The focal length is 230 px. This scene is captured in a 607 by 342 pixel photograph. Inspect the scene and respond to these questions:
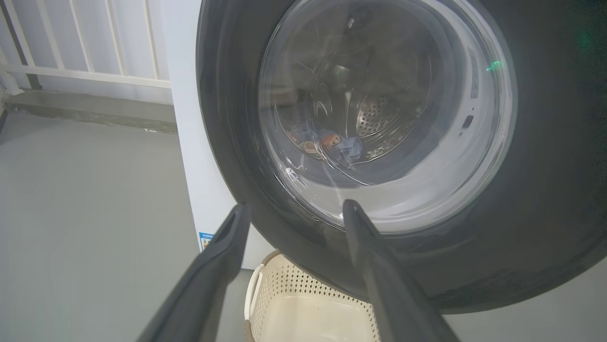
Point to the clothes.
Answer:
(339, 145)

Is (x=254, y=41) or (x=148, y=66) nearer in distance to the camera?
(x=254, y=41)

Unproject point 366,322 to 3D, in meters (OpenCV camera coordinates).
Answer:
(0.140, 0.349, 0.509)

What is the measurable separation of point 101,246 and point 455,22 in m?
0.874

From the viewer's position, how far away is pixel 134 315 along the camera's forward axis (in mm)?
452

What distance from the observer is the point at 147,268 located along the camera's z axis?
54.6 centimetres

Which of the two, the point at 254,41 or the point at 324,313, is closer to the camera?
the point at 254,41

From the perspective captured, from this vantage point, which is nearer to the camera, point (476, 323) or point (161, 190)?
point (476, 323)

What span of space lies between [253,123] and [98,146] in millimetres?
952

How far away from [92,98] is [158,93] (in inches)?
14.79

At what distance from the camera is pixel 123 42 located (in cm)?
94.3

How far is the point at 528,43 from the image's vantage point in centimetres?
26.4

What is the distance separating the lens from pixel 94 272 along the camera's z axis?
0.512 m

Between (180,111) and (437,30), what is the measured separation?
40.4cm

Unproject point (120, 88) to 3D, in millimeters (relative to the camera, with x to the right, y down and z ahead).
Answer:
(-881, -380, 1068)

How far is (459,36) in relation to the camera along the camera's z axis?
1.016 feet

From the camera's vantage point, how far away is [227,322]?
470 millimetres

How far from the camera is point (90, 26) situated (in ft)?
2.935
